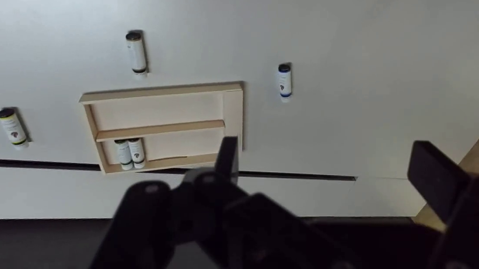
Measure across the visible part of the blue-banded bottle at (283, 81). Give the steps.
Physical span ≈ 8.4 cm
Endpoints: (283, 63), (285, 102)
Span in pixels = √((285 − 283)² + (102 − 63)²) = 39 px
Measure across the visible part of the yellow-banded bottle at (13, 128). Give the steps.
Physical span ≈ 8.2 cm
Endpoints: (3, 108), (23, 148)
Span in pixels = √((23 − 3)² + (148 − 108)²) = 45 px
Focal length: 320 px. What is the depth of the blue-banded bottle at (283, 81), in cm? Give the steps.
Distance from the camera = focal length × physical span ÷ span in pixels = 320 × 8.4 ÷ 39 = 68.9 cm
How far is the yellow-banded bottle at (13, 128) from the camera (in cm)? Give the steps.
Distance from the camera = focal length × physical span ÷ span in pixels = 320 × 8.2 ÷ 45 = 58.3 cm
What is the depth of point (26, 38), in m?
0.494
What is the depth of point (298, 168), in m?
0.828
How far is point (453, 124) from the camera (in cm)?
88.5
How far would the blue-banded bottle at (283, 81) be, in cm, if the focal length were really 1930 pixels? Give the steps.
Distance from the camera = focal length × physical span ÷ span in pixels = 1930 × 8.4 ÷ 39 = 415.7 cm
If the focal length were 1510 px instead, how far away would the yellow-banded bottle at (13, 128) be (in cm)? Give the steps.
Distance from the camera = focal length × physical span ÷ span in pixels = 1510 × 8.2 ÷ 45 = 275.2 cm
